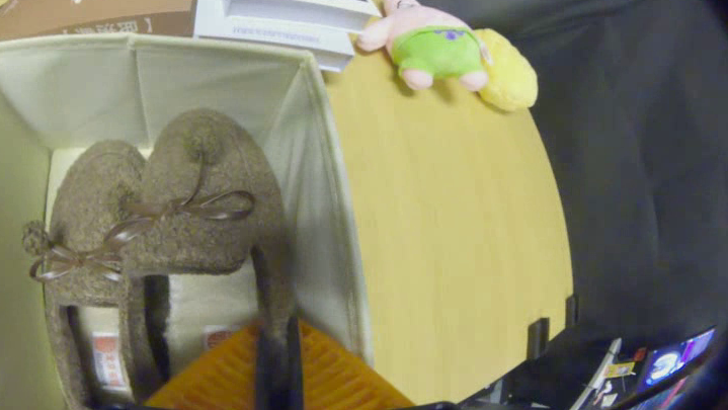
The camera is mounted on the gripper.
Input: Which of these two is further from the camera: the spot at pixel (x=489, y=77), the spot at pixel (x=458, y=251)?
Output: spot at pixel (x=489, y=77)
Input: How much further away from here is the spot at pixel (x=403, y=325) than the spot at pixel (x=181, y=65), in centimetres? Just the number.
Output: 20.8
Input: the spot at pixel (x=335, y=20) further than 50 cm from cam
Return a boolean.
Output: False
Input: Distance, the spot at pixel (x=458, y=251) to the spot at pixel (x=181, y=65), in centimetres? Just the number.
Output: 38.8
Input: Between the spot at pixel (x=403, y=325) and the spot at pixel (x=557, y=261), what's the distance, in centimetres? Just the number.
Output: 41.3
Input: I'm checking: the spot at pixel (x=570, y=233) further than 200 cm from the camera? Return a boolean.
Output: False
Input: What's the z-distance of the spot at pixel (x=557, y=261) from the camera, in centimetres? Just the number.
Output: 57.6
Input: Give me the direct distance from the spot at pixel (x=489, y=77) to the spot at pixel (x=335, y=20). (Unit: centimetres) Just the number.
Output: 34.4
